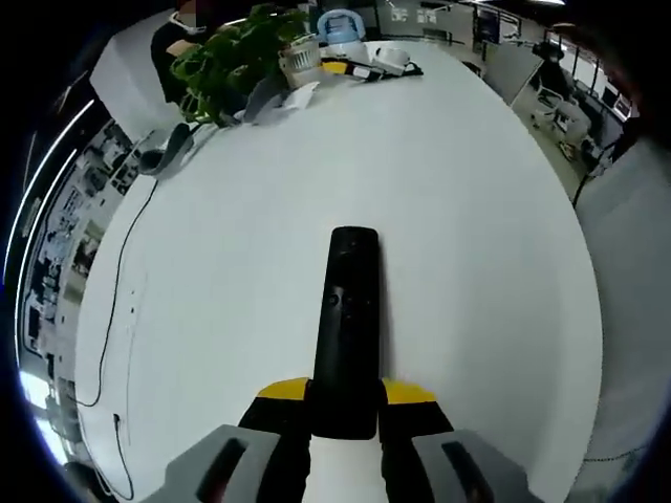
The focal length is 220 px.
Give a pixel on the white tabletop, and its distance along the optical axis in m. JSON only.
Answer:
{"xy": [471, 231], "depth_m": 0.172}

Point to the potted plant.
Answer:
(236, 58)

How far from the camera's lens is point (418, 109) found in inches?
10.64

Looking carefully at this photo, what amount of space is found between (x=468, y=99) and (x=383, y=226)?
35.8 cm

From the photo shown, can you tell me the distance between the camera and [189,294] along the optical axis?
20.2cm

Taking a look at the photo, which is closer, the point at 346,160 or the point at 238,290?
the point at 238,290

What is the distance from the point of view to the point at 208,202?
26.2 cm

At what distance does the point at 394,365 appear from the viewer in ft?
0.467

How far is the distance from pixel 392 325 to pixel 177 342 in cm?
22.4

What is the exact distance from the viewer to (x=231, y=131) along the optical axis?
0.362 metres

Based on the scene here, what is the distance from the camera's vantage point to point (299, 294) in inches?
6.99

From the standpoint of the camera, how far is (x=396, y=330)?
152mm

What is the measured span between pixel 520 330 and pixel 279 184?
284 mm

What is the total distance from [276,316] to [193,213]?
22.4cm

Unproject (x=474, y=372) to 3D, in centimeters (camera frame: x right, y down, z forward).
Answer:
(9.2, 7.5, 12.7)

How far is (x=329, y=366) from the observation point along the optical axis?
4.35 inches

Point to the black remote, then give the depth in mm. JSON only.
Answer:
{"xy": [347, 314], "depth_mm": 126}

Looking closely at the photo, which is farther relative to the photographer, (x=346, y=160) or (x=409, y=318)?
(x=346, y=160)

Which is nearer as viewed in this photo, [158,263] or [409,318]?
[409,318]

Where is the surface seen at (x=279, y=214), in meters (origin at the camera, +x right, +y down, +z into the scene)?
(-0.070, -0.056, 0.219)
